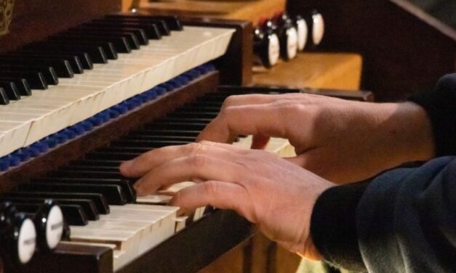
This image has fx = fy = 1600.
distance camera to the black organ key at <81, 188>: 4.1 ft
